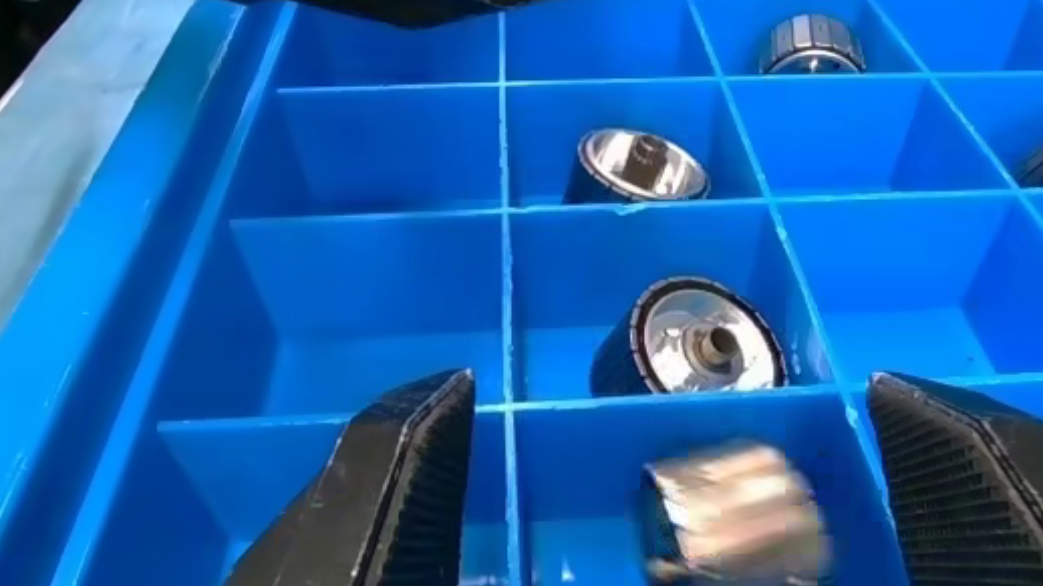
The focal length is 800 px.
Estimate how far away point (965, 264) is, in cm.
17.2
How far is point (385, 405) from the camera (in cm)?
8.4
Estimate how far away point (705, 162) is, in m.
0.189
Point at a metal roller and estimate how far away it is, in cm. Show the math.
Location: (733, 528)
Edges: (655, 585), (828, 540)
Size in pixels = √((828 − 655)² + (585 − 540)²) = 179 px
Real size ≈ 2.7 cm
Depth = focal length × real size / size in pixels = 800 × 2.7 / 179 = 12.1 cm
